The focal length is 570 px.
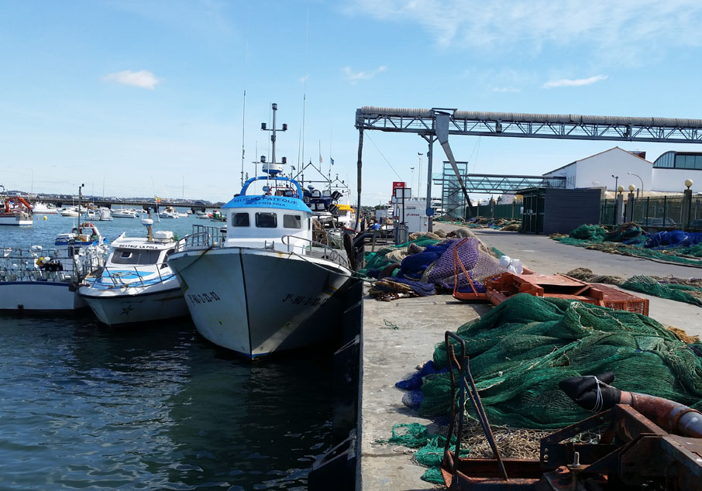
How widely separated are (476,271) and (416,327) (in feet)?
10.4

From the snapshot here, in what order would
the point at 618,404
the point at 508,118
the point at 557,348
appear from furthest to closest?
the point at 508,118, the point at 557,348, the point at 618,404

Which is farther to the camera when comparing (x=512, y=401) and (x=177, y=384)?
(x=177, y=384)

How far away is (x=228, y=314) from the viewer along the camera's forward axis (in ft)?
39.8

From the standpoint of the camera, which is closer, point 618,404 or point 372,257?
point 618,404

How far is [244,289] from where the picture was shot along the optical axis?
1148 cm

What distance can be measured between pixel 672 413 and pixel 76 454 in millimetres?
7478

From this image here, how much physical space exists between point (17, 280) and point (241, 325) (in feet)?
29.7

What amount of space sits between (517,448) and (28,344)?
13185 millimetres

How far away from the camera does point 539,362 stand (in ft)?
16.1

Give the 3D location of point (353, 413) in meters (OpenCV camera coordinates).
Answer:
(0.03, 2.12, 7.26)

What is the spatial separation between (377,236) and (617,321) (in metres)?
21.6

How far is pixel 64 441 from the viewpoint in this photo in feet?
27.1

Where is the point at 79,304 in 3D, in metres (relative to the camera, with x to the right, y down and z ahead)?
(-8.07, 1.76, 16.89)

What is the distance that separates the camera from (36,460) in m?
7.62

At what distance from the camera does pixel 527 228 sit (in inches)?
1382

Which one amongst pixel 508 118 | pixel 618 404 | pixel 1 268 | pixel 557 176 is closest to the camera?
pixel 618 404

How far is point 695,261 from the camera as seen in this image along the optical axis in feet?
54.4

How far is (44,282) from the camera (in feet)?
54.6

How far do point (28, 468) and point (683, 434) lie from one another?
7606mm

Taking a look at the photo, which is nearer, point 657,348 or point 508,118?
point 657,348

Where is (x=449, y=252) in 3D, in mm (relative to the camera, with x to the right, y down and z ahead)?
(2052, 155, 12097)

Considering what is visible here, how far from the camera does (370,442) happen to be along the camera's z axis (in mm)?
4442
